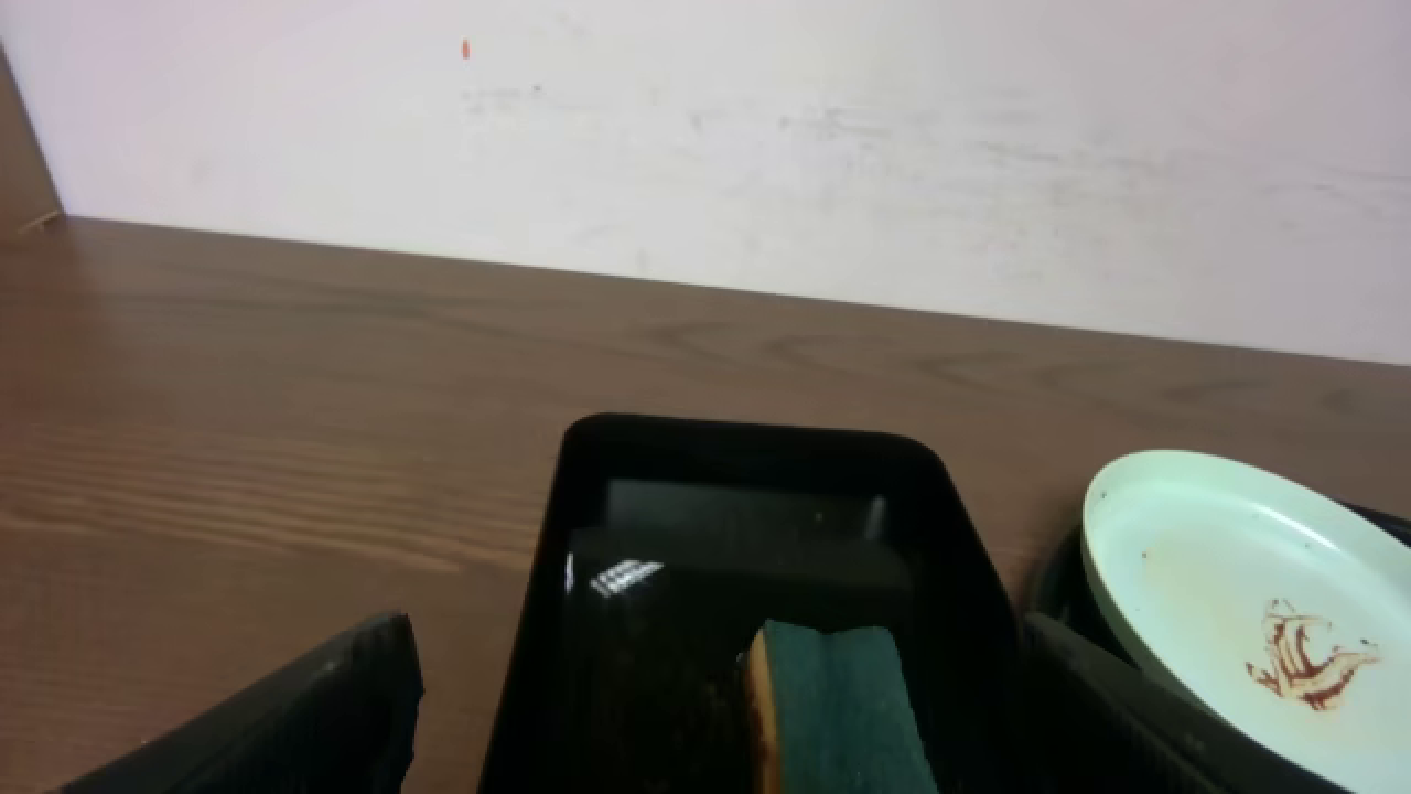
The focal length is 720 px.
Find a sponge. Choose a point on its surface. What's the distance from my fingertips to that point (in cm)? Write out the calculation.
Where the fingertips would meet: at (703, 651), depth ≈ 9.5 cm
Sponge: at (825, 684), depth ≈ 24.7 cm
Ahead = object depth − fingertip depth = 24.7 − 9.5 = 15.2 cm
Right of the fingertips ≈ 4.1 cm
Down from the fingertips ≈ 6.5 cm
Distance = √(ahead² + right² + down²) = √(15.2² + 4.1² + 6.5²) = 17.0 cm
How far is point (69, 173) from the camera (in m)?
0.557
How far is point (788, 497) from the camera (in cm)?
37.1
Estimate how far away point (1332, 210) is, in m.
0.550
